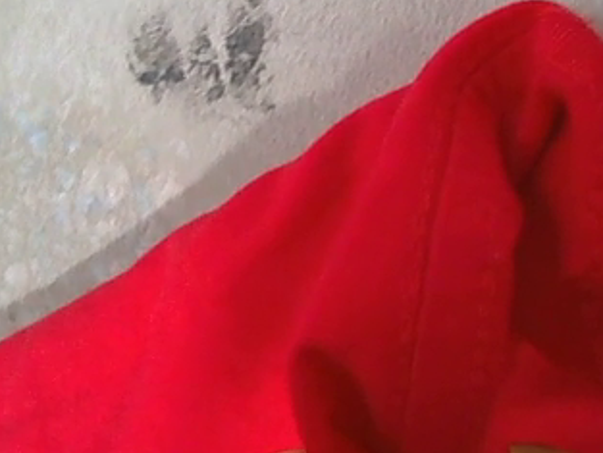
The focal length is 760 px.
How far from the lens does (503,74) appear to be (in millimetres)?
88

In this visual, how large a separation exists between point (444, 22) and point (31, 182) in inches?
3.55

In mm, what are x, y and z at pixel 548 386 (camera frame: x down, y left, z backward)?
(20, -32, -94)

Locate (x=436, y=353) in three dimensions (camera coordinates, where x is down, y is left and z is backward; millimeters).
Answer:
(14, -15, -85)

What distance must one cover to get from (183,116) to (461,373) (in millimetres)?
68

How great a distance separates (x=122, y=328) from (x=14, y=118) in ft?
0.155

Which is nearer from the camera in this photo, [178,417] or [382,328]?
[382,328]

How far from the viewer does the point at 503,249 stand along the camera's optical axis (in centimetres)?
8.5

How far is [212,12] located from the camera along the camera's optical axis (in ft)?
0.400

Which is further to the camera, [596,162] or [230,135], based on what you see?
[230,135]

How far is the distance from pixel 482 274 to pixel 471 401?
15mm

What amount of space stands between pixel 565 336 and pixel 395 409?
2.3 centimetres

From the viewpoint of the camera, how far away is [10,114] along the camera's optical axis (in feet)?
0.503

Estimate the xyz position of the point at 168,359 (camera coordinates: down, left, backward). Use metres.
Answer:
(0.021, 0.020, -0.123)

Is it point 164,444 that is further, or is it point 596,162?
point 164,444

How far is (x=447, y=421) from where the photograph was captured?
8.7cm

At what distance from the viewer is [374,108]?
0.106 meters

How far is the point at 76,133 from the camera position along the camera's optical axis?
144 mm

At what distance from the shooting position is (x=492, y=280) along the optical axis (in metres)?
0.084

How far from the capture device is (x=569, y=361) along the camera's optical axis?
92mm

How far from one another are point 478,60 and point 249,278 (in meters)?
0.047
